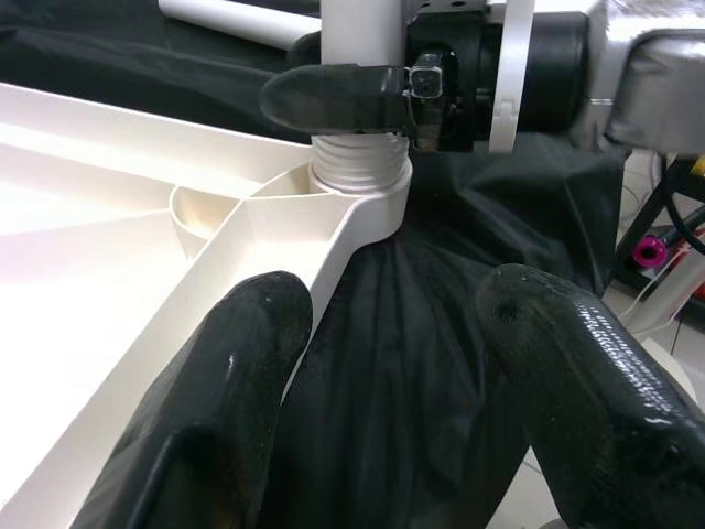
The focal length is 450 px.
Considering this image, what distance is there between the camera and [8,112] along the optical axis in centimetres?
23.5

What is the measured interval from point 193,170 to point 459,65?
0.139 m

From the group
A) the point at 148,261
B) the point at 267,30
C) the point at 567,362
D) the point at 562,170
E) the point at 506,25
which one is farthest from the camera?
the point at 267,30

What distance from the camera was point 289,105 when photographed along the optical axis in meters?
0.176

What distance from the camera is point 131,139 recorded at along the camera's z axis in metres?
0.226

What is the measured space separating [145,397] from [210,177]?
0.177 m

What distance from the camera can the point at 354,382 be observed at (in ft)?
0.576

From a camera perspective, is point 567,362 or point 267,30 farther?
point 267,30

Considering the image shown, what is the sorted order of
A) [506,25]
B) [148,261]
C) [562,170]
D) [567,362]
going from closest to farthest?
[567,362], [506,25], [148,261], [562,170]

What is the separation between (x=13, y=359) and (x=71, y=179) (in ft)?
0.310

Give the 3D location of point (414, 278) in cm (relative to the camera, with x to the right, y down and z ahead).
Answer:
(2.7, 0.7, 21.4)

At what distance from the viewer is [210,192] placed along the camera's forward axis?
206 millimetres

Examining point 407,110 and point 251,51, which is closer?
point 407,110

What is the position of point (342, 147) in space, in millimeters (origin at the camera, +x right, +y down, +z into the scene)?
(-7, -49, 190)

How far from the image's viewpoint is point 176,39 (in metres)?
0.360

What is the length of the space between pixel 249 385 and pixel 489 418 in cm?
13.5

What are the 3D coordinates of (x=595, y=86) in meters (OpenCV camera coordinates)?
(0.084, -0.063, 0.157)

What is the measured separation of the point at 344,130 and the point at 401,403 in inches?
4.27

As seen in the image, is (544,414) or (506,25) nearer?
(544,414)

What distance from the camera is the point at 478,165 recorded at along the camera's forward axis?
0.265 m

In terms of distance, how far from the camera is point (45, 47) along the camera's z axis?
32.4 cm

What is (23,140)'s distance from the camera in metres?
0.230
